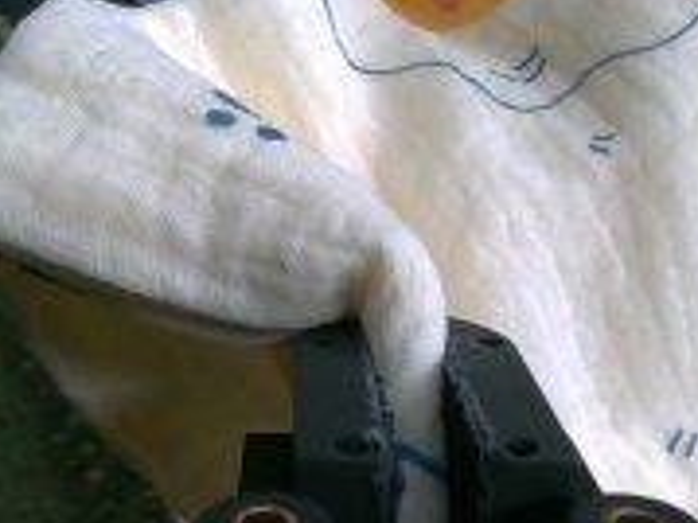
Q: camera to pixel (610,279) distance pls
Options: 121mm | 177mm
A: 121mm
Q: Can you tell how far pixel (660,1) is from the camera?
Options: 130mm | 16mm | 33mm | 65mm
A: 130mm
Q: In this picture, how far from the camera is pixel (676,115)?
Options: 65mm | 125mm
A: 125mm
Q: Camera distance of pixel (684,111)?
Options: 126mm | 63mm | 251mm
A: 126mm
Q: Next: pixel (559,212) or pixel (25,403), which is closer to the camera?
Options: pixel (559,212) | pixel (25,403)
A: pixel (559,212)
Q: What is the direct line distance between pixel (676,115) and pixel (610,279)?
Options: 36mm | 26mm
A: 26mm
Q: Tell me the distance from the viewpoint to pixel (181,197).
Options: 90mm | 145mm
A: 90mm
